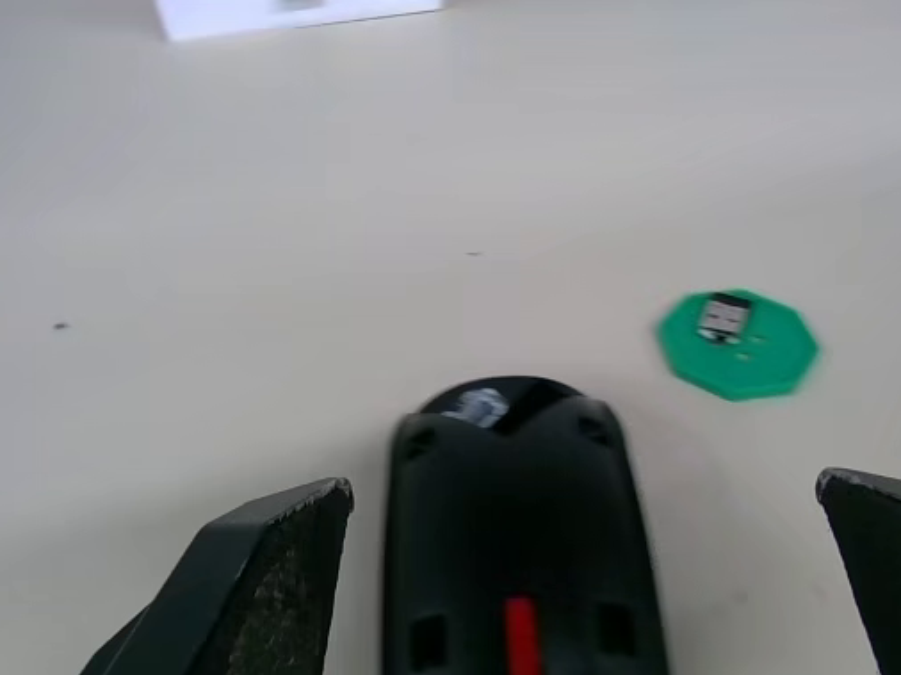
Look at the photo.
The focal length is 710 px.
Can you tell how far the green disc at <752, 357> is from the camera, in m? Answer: The distance between the lens and the green disc at <752, 357> is 0.209 m.
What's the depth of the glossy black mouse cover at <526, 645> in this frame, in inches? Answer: Along the camera's viewing axis, the glossy black mouse cover at <526, 645> is 5.2 in out.
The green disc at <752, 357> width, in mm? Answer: The width of the green disc at <752, 357> is 45 mm.
